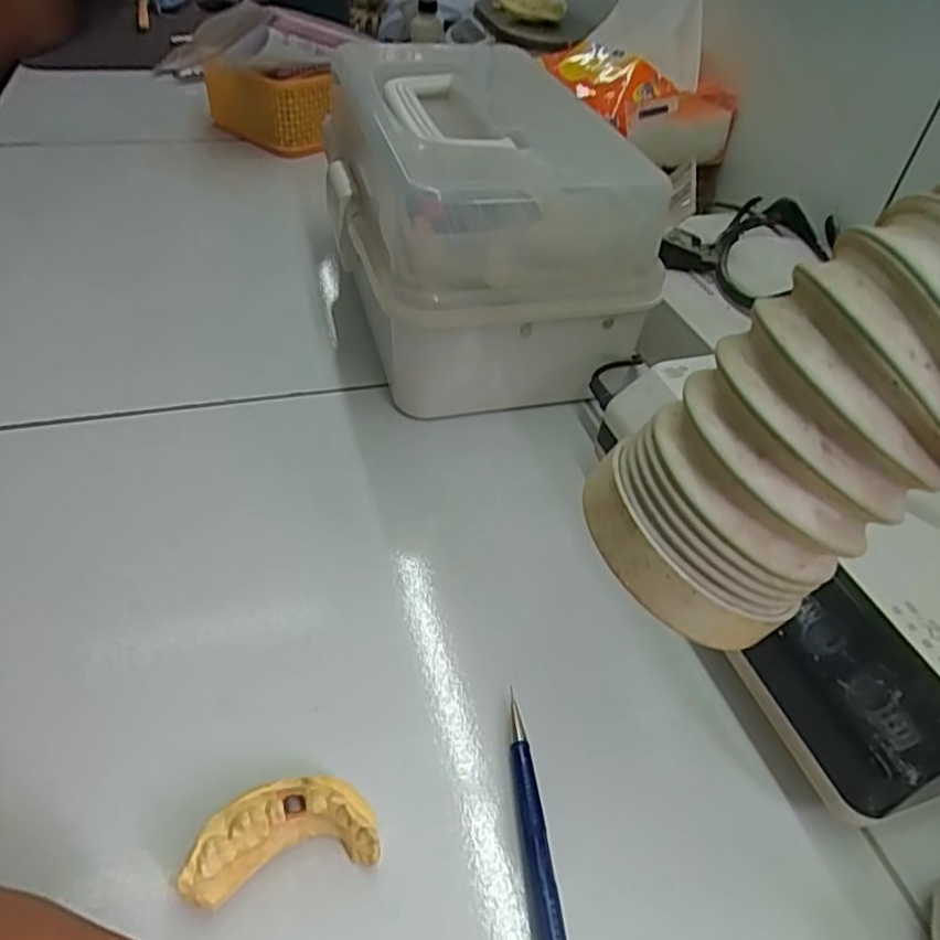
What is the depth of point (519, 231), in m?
0.381
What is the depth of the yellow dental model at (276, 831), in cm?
21.6
